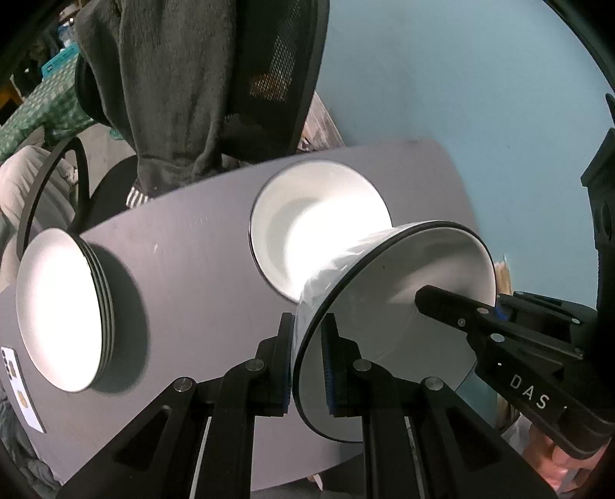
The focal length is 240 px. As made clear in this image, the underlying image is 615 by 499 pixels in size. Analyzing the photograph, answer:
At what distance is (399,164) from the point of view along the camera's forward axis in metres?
0.275

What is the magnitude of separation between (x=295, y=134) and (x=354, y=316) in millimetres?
213

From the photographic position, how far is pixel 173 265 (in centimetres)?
20.1

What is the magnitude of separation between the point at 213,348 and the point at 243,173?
0.586 feet

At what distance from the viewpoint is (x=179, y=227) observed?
207mm

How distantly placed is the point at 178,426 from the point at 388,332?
0.125m

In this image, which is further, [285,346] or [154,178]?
[154,178]

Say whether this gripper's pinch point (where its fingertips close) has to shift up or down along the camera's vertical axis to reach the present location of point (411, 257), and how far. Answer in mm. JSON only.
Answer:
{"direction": "up", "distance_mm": 36}

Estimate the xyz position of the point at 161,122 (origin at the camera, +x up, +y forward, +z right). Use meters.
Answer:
(0.221, 0.278, -0.234)

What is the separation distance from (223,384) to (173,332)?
0.166 m

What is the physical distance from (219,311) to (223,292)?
19mm

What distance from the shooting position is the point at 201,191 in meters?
0.216

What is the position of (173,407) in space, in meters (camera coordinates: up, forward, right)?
(-0.045, 0.053, -0.041)

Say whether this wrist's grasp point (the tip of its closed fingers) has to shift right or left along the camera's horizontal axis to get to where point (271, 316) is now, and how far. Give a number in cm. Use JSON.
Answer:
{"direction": "left", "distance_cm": 3.3}

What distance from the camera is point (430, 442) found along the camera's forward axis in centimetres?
4.5

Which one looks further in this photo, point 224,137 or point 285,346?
point 224,137

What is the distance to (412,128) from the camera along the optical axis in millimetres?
346

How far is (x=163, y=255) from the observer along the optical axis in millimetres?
200

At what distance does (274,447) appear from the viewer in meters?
0.199

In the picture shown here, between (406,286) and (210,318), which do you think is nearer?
(406,286)

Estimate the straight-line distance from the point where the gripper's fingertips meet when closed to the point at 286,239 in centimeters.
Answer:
10.0

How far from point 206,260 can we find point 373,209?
0.158 meters

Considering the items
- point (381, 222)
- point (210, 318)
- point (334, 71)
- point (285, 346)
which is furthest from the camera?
point (334, 71)

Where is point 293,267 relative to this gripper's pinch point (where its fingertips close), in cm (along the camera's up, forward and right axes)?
(2.7, 8.4, -1.1)

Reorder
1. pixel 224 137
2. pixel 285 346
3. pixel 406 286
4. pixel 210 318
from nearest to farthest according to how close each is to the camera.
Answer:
pixel 285 346 < pixel 406 286 < pixel 210 318 < pixel 224 137

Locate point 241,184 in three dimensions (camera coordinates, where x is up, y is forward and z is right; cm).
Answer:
(7.7, 22.6, -6.6)

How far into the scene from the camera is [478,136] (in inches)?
9.12
